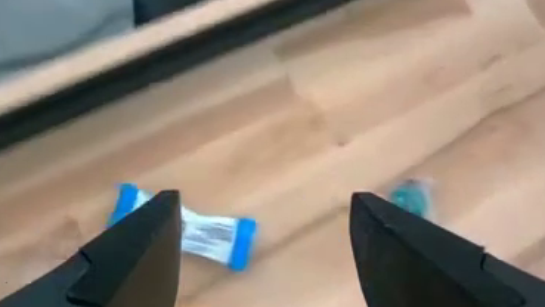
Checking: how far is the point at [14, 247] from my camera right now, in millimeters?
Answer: 287 mm
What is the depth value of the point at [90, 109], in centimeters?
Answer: 31.0 cm
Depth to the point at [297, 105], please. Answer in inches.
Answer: 13.8 in
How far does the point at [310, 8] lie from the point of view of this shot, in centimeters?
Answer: 35.6 cm
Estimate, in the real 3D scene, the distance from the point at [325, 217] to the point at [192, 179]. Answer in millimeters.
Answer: 97 mm
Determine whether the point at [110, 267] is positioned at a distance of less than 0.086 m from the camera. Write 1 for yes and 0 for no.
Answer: 1
